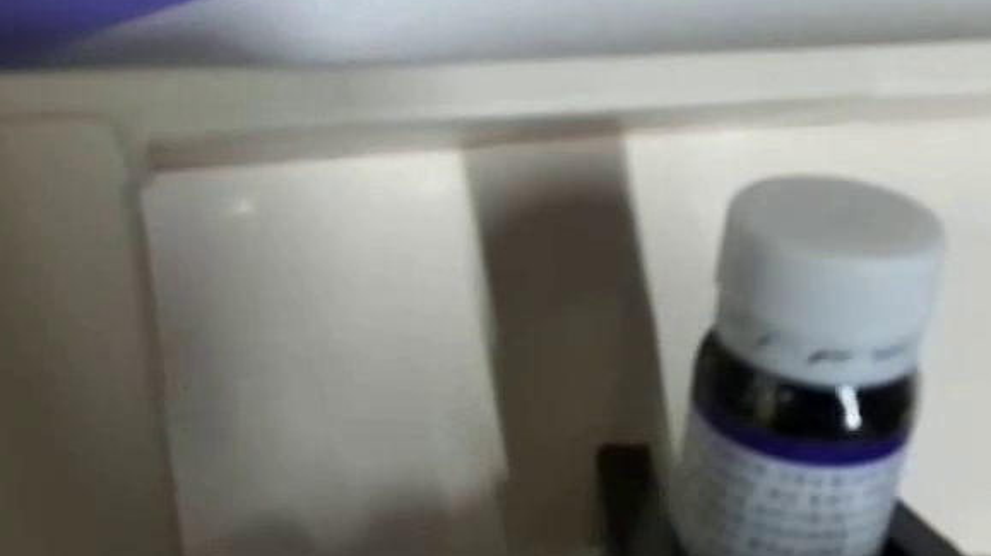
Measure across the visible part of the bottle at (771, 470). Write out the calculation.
True size ≈ 2.4 cm
Edges: (674, 449), (896, 499)
Apparent size = √((896 − 674)² + (499 − 449)²) = 228 px
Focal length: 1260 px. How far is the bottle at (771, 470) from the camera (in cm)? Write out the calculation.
Depth = focal length × true size / apparent size = 1260 × 2.4 / 228 = 13.3 cm
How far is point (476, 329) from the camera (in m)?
0.161
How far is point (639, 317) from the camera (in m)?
0.170
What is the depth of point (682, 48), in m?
0.169
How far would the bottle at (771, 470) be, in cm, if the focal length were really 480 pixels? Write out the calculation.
Depth = focal length × true size / apparent size = 480 × 2.4 / 228 = 5.1 cm
